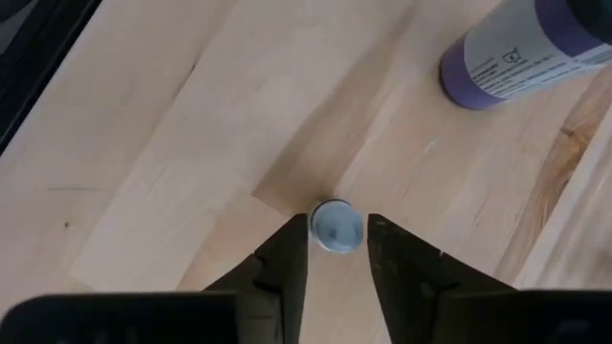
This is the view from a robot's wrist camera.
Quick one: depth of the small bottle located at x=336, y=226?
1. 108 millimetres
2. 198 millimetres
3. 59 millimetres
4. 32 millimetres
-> 1
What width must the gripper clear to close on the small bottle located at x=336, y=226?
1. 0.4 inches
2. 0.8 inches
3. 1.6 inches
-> 2
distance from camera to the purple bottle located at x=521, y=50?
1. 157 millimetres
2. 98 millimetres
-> 2
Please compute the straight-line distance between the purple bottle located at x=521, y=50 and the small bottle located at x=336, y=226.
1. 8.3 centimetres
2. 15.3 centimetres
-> 1
